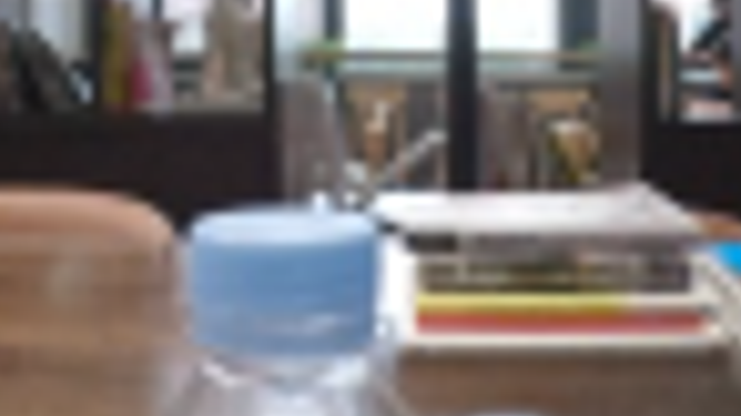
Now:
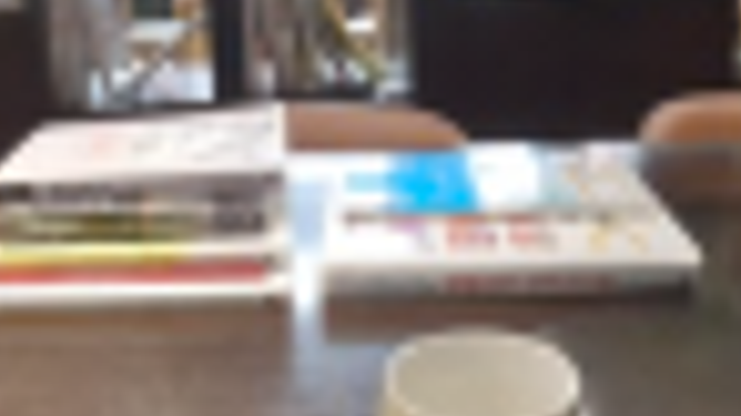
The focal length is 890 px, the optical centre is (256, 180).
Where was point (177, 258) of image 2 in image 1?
[610, 309]
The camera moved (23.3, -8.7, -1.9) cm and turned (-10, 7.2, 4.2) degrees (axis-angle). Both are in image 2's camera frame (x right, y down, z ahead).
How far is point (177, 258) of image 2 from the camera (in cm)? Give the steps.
Same point in image 1: (610, 309)
Lens distortion: too large to triangulate
Estimated depth ≈ 64.4 cm
